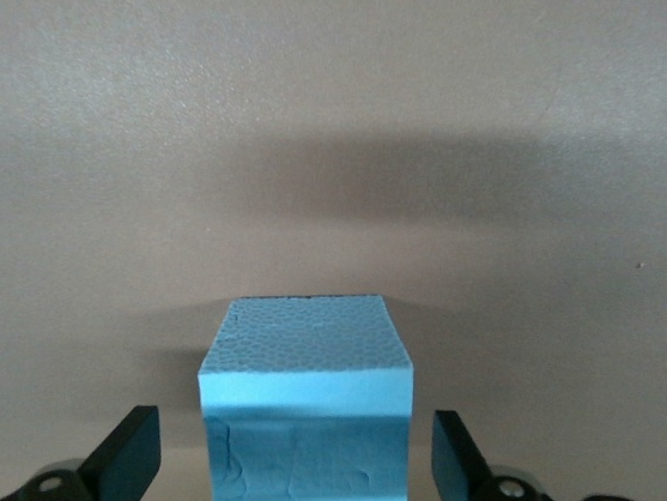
[request] Checking: how far is the block located at (295,450) from my camera right now? A rough figure will do. (Use "NOT_FOUND" if it's out of view.)
[reply] It's 0.12m away.
